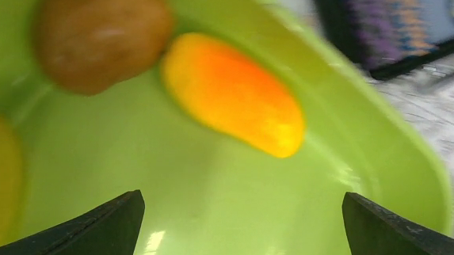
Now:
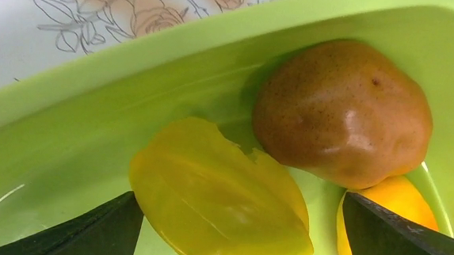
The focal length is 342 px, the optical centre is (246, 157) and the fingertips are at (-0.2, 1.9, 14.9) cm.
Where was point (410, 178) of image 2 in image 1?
[186, 29]
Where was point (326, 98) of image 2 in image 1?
[58, 28]
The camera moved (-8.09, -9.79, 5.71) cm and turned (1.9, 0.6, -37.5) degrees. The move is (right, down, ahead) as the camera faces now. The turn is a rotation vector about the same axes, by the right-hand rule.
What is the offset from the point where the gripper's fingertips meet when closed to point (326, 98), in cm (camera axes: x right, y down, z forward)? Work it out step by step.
Same point in image 1: (58, 28)
Lens distortion: small
Corrected for the turn = (58, 28) rotated by (-1.9, -0.6, 37.5) degrees = (169, -48)
Shift in x = 169 - 326 = -157 px
Pixels from centre = 169 - 246 = -77 px
Depth = (focal length · move right - pixels from centre · move ahead) / shift = (342 · (-8.09) - (-77) · 5.71) / (-157) = (-2766.78 - (-439.67)) / (-157) = -2327.11 / (-157) = 14.8 cm
Right of the camera = (x - centre x) · depth / focal length = (326 - 246) · 14.8 / 342 = 3.5 cm
Down from the camera = (y - centre y) · depth / focal length = (98 - 157) · 14.8 / 342 = -2.6 cm
Offset = (right, down, depth) - fingertips = (3.5, -2.6, 14.8) - (-0.2, 1.9, 14.9) = (3.7, -4.5, -0.1) cm
Would closing now pinch that exact spot? no
